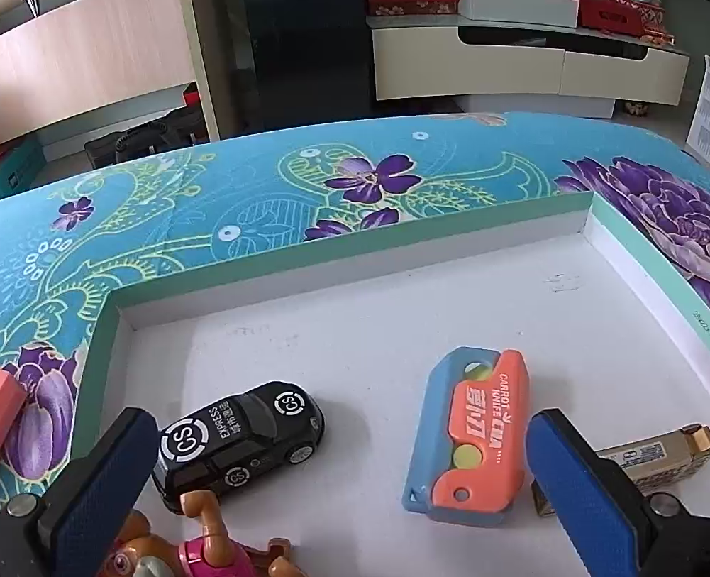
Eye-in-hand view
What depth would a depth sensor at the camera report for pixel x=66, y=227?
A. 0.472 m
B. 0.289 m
B.
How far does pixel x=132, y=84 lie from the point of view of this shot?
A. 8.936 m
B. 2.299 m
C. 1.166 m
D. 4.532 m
C.
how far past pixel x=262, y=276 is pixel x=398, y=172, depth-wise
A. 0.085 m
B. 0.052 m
A.
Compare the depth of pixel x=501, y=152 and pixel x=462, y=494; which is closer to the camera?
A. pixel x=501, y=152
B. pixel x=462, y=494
B.
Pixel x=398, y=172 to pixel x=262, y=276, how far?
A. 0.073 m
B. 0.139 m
B.
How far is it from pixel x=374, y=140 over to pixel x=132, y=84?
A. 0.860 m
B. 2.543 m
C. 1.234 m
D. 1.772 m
C.
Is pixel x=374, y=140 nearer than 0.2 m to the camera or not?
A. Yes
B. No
B.
